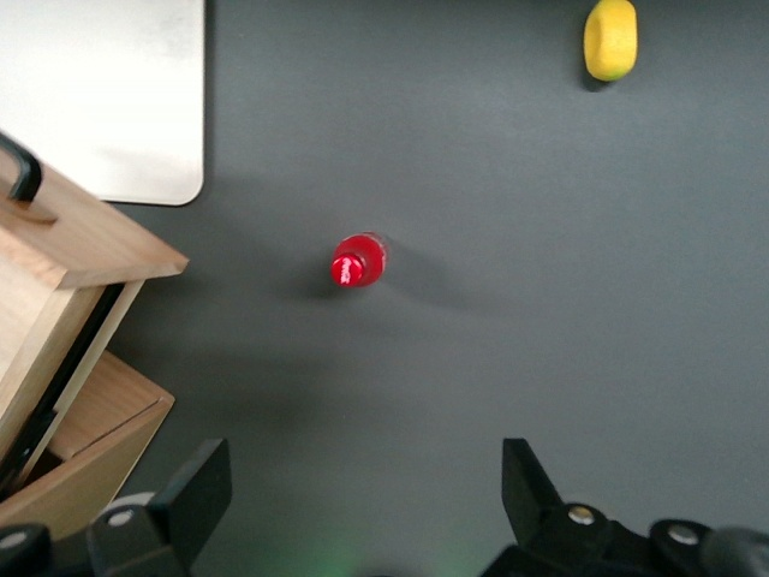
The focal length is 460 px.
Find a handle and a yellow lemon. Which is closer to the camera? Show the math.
Handle: pixel (25, 186), depth: about 30.8 cm
Yellow lemon: pixel (609, 27), depth: about 46.9 cm
Compare the depths: 30.8 < 46.9
Answer: handle
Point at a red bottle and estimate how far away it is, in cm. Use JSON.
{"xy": [358, 261], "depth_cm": 39.6}
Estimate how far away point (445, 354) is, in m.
0.589
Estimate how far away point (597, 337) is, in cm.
57.4
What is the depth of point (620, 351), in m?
0.575
